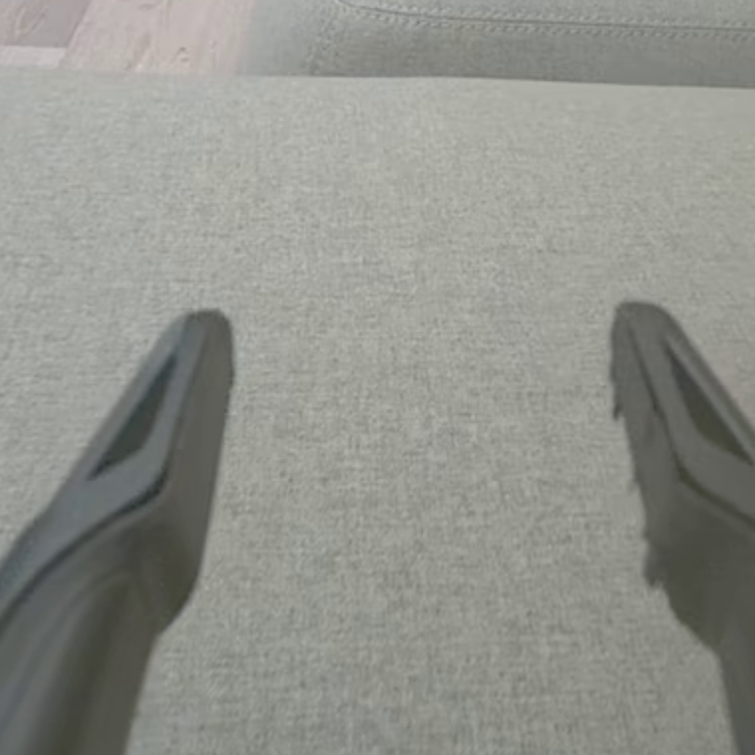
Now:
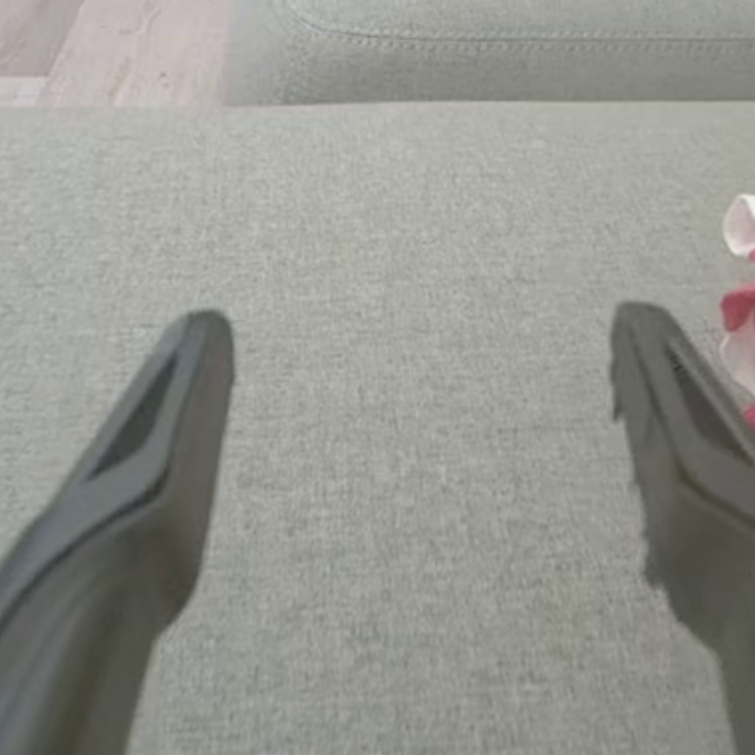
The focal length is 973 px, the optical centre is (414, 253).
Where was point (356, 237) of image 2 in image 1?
[389, 203]
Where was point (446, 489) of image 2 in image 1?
[477, 447]
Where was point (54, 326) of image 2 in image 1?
[91, 278]
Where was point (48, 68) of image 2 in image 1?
[68, 39]
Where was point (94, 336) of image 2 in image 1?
[130, 289]
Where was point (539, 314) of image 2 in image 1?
[569, 284]
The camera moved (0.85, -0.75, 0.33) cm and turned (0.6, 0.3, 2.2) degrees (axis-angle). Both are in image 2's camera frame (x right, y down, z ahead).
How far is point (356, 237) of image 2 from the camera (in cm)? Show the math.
In image 1: (389, 203)
Lens distortion: small
Without the rotation = (389, 203) rotated by (-0.6, -0.3, -2.2) degrees = (382, 214)
Parallax in x = 382 - 356 = 26 px
Pixels from centre = 382 - 414 = -32 px
Depth = (focal length · move right - pixels from centre · move ahead) / parallax = (973 · 0.85 - (-32) · 0.33) / 26 = (827.05 - (-10.56)) / 26 = 837.61 / 26 = 32.2 cm
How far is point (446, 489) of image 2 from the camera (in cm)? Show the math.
In image 1: (477, 447)
Lens distortion: small
Without the rotation = (477, 447) rotated by (-0.6, -0.3, -2.2) degrees = (480, 455)
Parallax in x = 480 - 446 = 34 px
Pixels from centre = 480 - 414 = 66 px
Depth = (focal length · move right - pixels from centre · move ahead) / parallax = (973 · 0.85 - 66 · 0.33) / 34 = (827.05 - 21.78) / 34 = 805.27 / 34 = 23.7 cm
